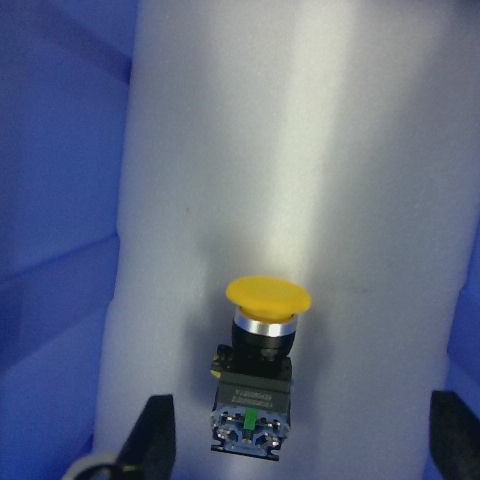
Which way and how far, horizontally and vertically, to line the fingers up with the yellow button, in inches? No need to be exact.
=> 0 inches to the left, 1 inch up.
gripper pushed 1.4 inches where it points... still short of the yellow button? True or false?
=> True.
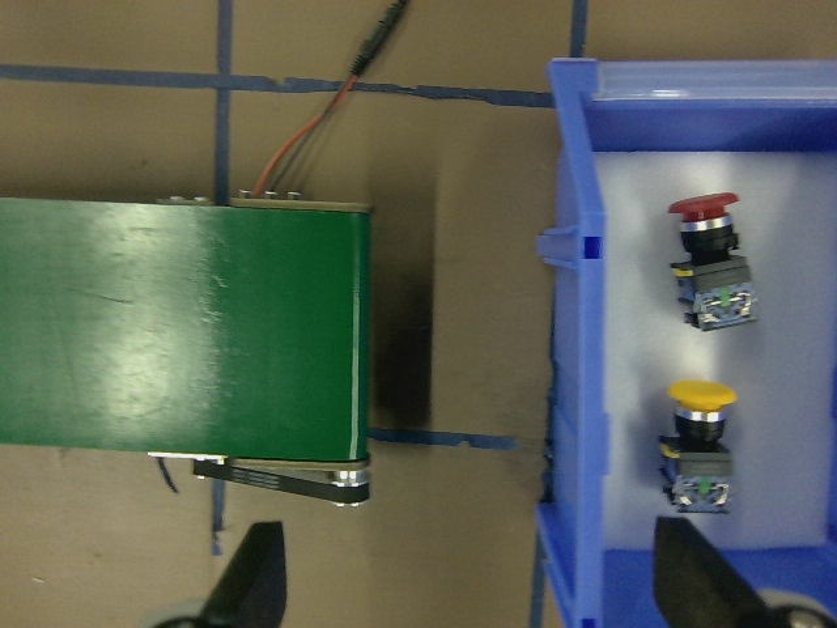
gripper pushed 20 inches where it points... still short of the yellow button at (699, 395)? True or false?
=> False.
